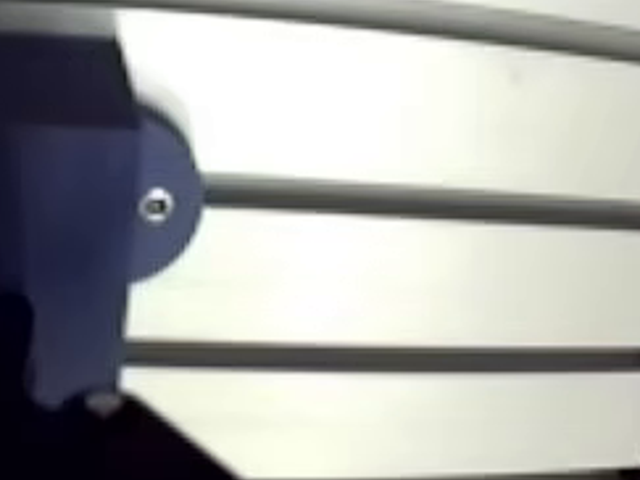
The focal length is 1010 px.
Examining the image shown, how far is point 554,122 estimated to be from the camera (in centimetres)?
26.9

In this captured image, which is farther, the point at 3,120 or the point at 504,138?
the point at 504,138

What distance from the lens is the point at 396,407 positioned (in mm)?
303

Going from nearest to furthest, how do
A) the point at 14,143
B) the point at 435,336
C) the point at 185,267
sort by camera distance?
1. the point at 14,143
2. the point at 185,267
3. the point at 435,336

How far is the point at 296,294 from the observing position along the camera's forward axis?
0.899 ft

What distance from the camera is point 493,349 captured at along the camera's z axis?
0.309 meters

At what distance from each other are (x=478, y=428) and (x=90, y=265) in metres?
0.175

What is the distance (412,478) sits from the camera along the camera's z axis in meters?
0.327

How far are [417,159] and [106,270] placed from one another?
110mm

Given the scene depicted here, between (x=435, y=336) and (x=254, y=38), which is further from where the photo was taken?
(x=435, y=336)

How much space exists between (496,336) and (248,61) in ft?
0.378

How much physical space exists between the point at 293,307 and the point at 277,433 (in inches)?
1.75

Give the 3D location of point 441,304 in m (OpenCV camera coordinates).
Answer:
(0.035, 0.018, 0.288)

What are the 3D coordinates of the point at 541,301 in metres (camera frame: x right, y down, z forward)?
(0.066, 0.018, 0.296)

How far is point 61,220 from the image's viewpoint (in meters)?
0.172

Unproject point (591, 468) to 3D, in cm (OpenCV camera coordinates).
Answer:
(9.7, 7.8, 33.9)

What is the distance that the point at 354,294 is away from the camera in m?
0.279

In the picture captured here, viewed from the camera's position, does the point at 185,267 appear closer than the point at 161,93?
No

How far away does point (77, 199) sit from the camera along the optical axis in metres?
0.171

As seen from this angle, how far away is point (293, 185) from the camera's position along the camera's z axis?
26.7 cm

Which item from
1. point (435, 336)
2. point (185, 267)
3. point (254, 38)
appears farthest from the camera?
point (435, 336)

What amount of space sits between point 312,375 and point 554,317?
76 mm

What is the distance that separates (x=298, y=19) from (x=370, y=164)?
0.141 feet
